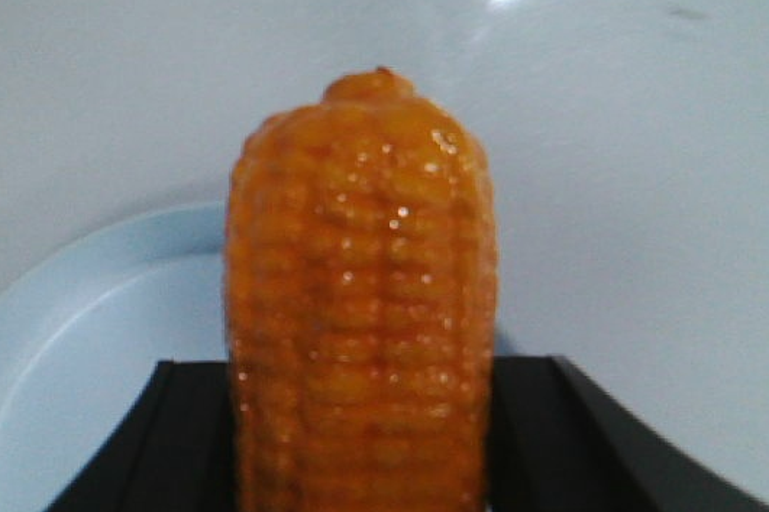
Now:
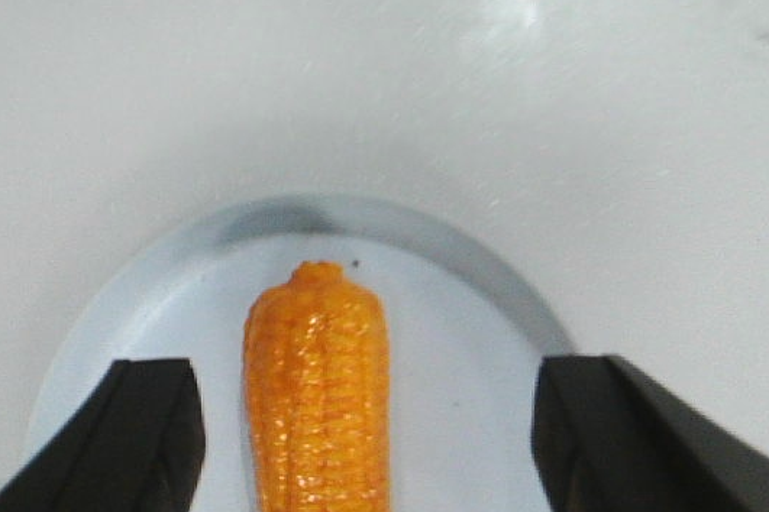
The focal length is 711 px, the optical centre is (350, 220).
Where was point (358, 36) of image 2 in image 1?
[259, 28]
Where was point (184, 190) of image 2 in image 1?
[72, 211]
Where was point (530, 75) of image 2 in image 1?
[452, 57]
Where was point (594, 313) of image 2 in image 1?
[542, 320]
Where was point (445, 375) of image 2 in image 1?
hidden
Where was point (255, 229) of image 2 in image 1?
[153, 249]
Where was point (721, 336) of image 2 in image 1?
[691, 337]
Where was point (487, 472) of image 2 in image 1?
out of view
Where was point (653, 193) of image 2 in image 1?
[600, 178]
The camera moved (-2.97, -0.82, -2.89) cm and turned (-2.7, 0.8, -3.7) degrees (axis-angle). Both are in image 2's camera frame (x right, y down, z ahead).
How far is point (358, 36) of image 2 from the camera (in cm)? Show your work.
Same point in image 1: (259, 28)
Lens distortion: small
Without the rotation = (259, 28) rotated by (2.7, -0.8, 3.7) degrees = (261, -15)
Disparity in x = 261 − 358 = -97 px
Pixels from centre = 261 − 350 = -89 px
Depth = (focal length × move right − pixels from centre × move ahead) ÷ disparity = (711 × (-2.97) − (-89) × (-2.89)) ÷ (-97) = (-2111.67 − 257.21) ÷ (-97) = -2368.88 ÷ (-97) = 24.4 cm
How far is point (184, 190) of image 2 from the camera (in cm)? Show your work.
Same point in image 1: (72, 211)
Lens distortion: small
Without the rotation = (72, 211) rotated by (2.7, -0.8, 3.7) degrees = (62, 159)
Disparity in x = 62 − 184 = -122 px
Pixels from centre = 62 − 350 = -288 px
Depth = (focal length × move right − pixels from centre × move ahead) ÷ disparity = (711 × (-2.97) − (-288) × (-2.89)) ÷ (-122) = (-2111.67 − 832.32) ÷ (-122) = -2943.99 ÷ (-122) = 24.1 cm
